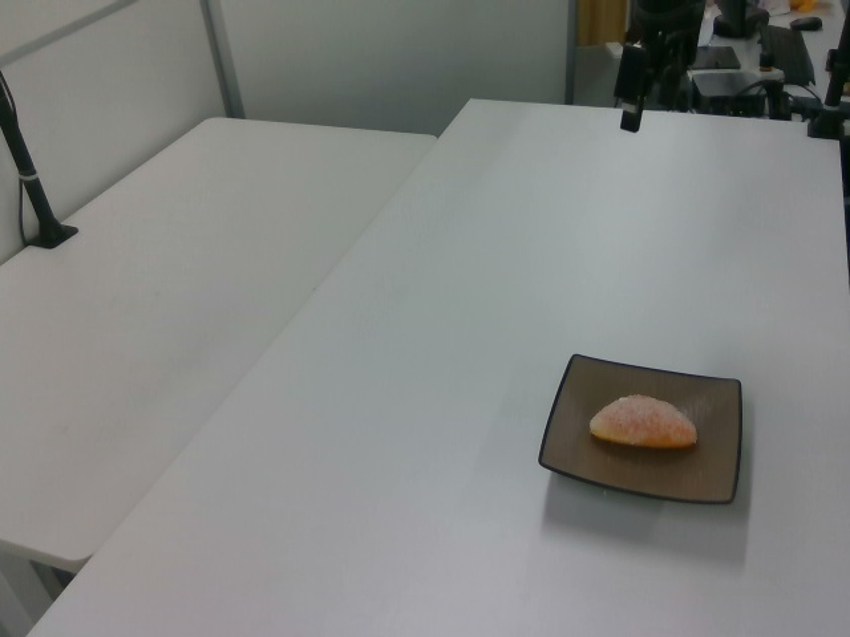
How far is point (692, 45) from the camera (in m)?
0.955
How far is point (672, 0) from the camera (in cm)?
85.0
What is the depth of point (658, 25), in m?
0.871
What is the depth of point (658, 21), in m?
0.868
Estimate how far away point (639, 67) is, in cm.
87.2
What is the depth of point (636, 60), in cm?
87.1
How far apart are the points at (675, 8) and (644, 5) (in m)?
0.033
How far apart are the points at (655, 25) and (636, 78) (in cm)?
5.8
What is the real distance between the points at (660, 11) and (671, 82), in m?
0.132
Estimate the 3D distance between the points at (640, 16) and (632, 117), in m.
0.108
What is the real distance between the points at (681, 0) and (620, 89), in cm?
10.7
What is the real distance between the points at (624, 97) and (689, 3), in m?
0.113
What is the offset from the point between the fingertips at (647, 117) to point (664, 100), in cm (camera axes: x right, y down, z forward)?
2.7, -2.6, 2.1
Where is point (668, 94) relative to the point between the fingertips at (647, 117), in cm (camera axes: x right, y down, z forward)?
3.0, -3.1, 1.4
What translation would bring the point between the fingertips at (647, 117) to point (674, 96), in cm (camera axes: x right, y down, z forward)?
3.5, -2.8, 1.0
